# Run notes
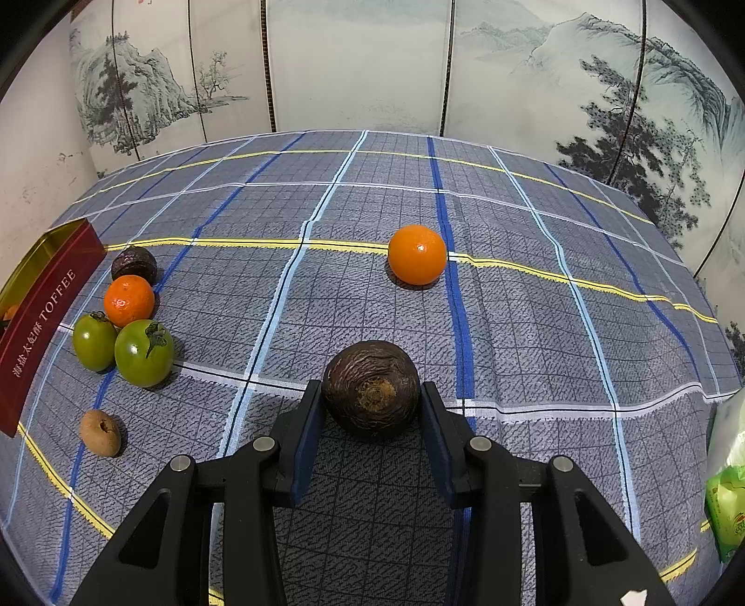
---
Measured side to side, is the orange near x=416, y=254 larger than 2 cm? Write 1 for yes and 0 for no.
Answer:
1
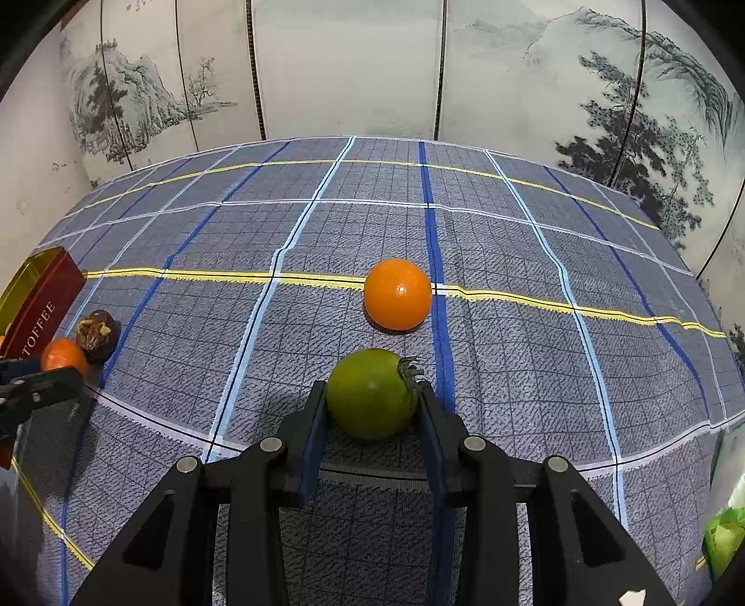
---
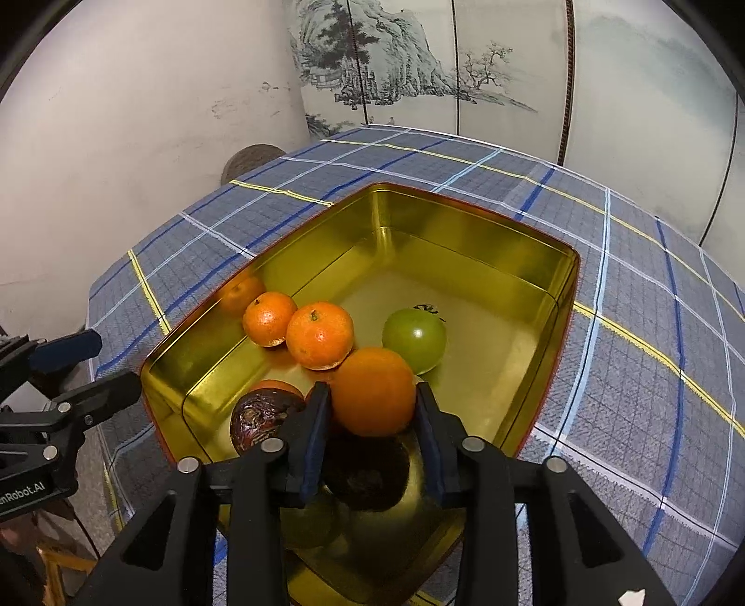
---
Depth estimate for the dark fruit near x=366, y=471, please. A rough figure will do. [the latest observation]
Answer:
11 cm
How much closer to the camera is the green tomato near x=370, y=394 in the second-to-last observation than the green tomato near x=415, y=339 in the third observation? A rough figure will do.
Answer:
5 cm
